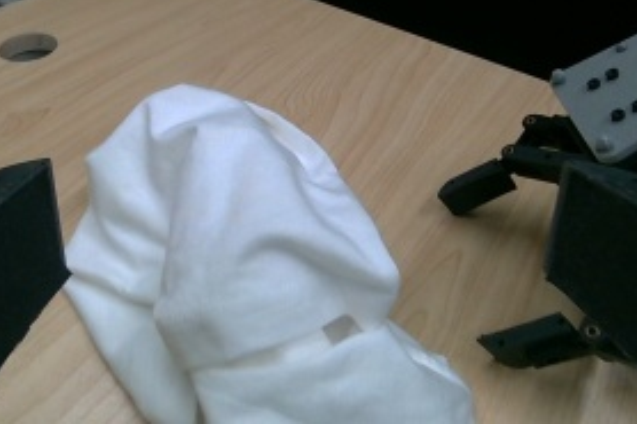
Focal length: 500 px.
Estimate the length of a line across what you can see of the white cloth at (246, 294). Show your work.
Actual size ≈ 13.2 cm
Edges: (114, 371), (372, 222)
Size in the image = √((372 − 114)² + (371 − 222)²) = 298 px
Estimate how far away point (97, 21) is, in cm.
47.4
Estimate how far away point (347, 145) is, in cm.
35.5
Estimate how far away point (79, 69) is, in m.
0.41
